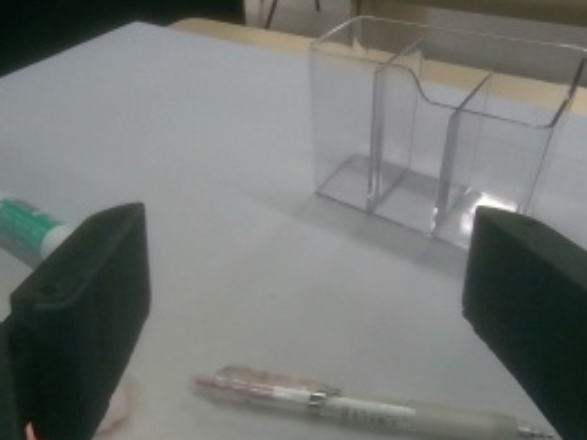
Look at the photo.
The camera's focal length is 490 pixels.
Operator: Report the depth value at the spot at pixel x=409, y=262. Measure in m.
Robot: Around 0.278m.
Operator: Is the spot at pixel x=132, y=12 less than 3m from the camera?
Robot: Yep
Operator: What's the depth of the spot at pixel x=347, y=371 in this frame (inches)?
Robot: I'd say 9.0in.
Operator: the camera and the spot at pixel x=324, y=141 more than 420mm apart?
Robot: Nope
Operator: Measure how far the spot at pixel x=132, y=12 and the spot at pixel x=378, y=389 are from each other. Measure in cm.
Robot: My estimate is 111.5cm.
